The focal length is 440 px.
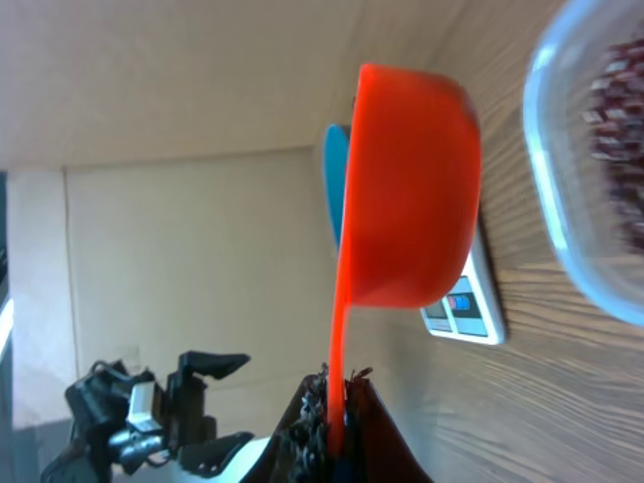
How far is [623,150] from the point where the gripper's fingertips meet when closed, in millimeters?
148

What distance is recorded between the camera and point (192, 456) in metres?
0.498

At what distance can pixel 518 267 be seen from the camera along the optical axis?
12.95 inches

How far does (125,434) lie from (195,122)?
61.6 cm

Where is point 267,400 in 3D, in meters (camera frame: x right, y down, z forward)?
(-0.143, 0.426, 1.179)

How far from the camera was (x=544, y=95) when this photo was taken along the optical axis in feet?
0.551

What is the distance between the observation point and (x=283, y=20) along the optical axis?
62.2 centimetres

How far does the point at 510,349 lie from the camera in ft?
1.171

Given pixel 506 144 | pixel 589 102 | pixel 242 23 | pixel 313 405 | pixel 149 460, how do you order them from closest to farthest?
pixel 313 405
pixel 589 102
pixel 506 144
pixel 149 460
pixel 242 23

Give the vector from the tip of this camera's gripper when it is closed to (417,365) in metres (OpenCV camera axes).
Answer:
(0.129, 0.139, 0.508)

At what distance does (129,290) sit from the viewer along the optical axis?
1097mm

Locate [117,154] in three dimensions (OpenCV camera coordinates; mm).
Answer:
(-471, -200, 1032)

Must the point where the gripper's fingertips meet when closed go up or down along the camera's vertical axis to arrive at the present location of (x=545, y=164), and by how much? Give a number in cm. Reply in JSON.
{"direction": "up", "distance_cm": 6.6}

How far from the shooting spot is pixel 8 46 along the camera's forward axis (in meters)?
0.585

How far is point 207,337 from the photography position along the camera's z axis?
1135 millimetres

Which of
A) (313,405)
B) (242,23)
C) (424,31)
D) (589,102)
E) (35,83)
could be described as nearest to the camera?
(313,405)

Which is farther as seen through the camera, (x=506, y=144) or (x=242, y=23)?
(x=242, y=23)

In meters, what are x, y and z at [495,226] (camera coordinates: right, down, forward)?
(0.145, -0.013, 0.353)

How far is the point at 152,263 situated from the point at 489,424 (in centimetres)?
91.6

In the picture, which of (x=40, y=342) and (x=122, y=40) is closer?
(x=122, y=40)

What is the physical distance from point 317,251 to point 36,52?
2.496 feet

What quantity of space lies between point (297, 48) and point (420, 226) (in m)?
0.682

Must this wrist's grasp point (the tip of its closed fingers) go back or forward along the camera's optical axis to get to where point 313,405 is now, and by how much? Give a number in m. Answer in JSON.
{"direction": "back", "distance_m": 0.017}

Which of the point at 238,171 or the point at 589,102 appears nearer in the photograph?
the point at 589,102

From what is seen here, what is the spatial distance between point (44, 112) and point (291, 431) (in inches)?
34.82

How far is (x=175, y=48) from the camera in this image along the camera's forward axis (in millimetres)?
658

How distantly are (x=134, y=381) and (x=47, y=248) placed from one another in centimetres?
72.3
